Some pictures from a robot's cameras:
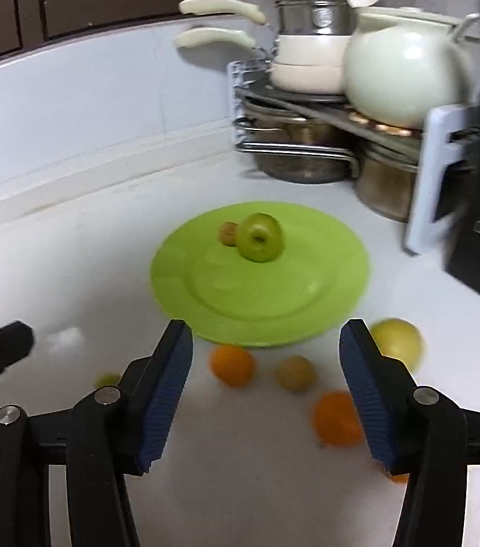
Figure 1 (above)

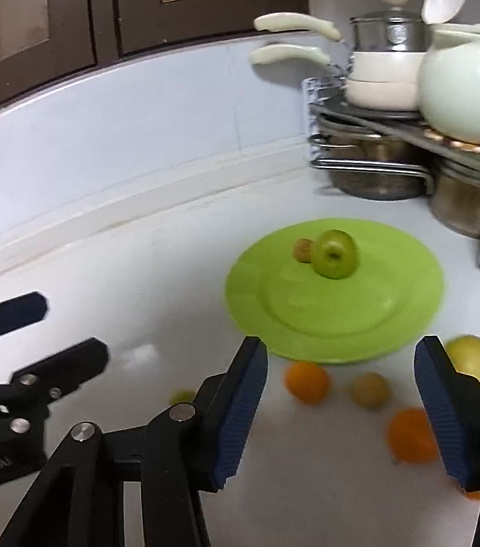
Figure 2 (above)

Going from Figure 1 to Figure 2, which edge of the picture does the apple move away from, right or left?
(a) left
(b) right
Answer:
a
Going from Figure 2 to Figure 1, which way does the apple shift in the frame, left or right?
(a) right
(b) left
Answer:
b
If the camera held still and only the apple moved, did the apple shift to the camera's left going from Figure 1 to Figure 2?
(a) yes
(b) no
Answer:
b
